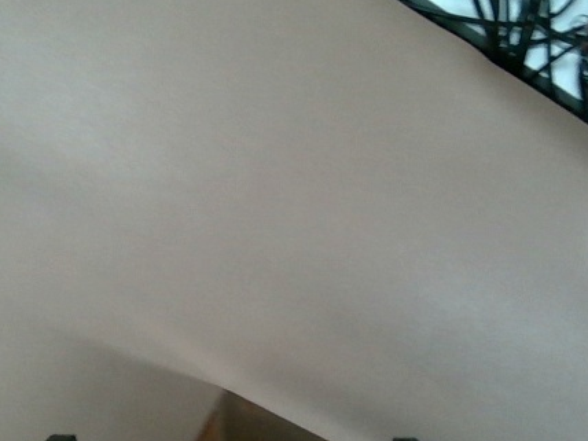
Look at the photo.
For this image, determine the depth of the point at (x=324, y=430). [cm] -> 45.4 cm.
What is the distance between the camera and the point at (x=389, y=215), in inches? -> 18.0 in.
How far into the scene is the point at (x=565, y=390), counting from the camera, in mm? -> 479 mm.
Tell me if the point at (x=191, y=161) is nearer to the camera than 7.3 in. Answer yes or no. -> No.
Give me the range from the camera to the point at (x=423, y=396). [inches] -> 18.2 in.
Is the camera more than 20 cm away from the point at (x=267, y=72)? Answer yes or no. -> Yes.
